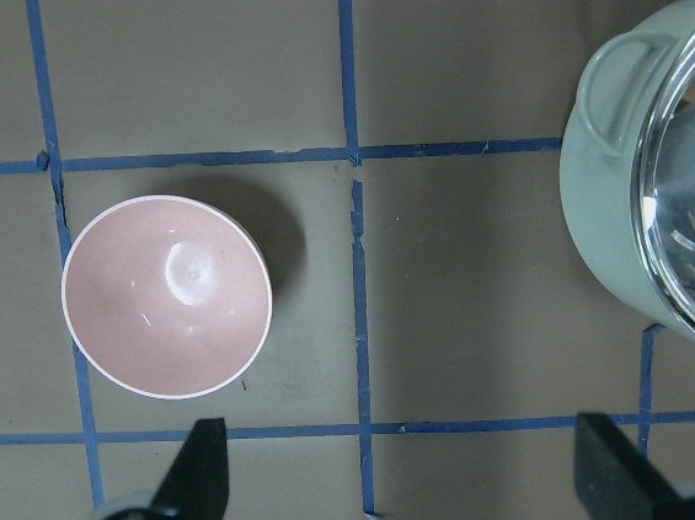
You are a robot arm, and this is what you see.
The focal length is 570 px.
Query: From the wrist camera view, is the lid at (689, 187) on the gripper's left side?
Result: Nope
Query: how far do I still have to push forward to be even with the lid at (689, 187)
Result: 10.1 inches
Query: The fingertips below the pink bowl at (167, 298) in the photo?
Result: Yep
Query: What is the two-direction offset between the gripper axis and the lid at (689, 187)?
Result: Right by 8.9 inches and up by 2.3 inches
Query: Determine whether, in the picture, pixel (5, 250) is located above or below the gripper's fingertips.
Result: Above
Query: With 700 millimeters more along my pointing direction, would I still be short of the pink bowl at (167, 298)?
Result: Nope
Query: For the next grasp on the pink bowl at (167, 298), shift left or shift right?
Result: Left
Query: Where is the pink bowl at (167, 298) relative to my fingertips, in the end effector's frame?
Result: Left by 6.4 inches, down by 1.3 inches and forward by 11.7 inches
